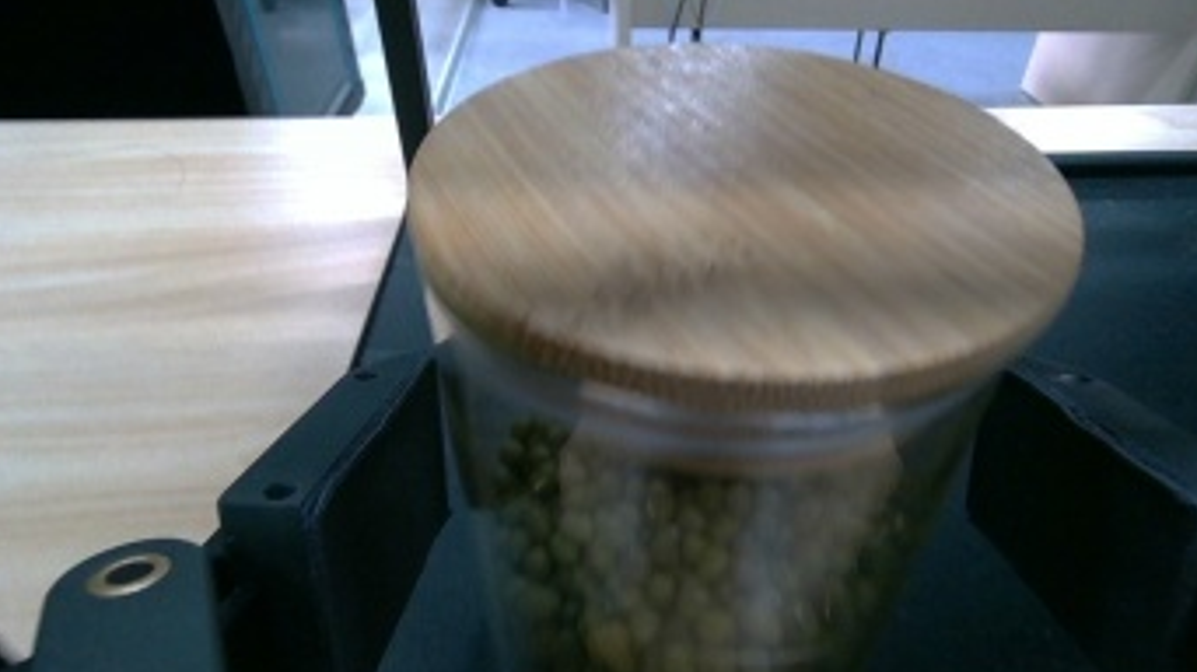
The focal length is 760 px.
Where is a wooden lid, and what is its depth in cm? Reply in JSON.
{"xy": [740, 229], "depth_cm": 5.9}
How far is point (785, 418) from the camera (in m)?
0.050
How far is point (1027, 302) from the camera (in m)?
0.053
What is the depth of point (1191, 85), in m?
1.489
